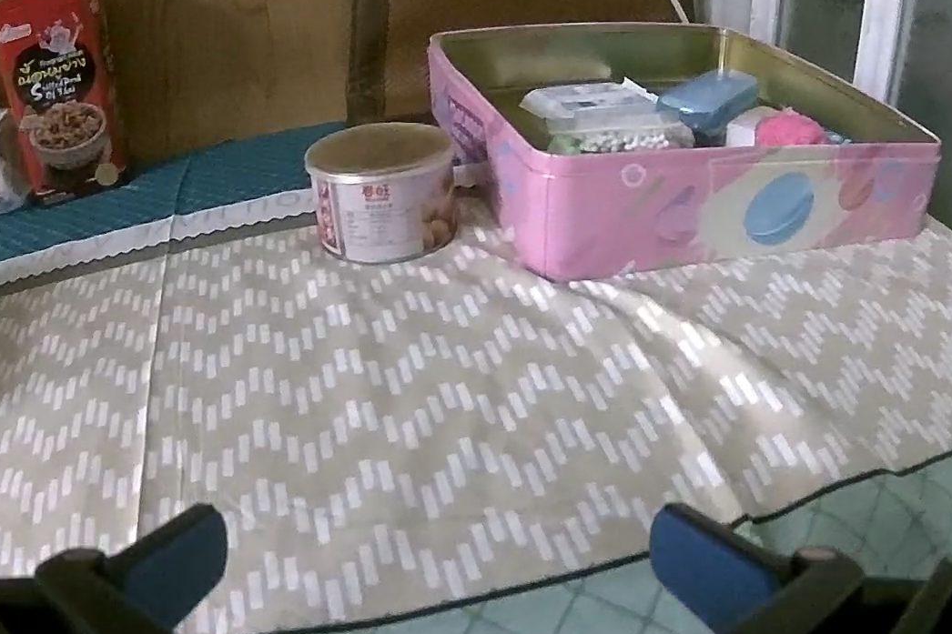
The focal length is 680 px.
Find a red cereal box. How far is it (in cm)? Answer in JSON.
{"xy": [60, 92], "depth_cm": 44.3}
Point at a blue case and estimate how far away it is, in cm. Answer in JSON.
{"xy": [709, 99], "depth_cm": 48.1}
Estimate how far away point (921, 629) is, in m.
0.062
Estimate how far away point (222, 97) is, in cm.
59.5
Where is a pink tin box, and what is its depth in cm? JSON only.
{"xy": [723, 201], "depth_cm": 32.9}
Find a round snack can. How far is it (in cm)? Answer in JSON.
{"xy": [383, 196], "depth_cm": 34.0}
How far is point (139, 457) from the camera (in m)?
0.255
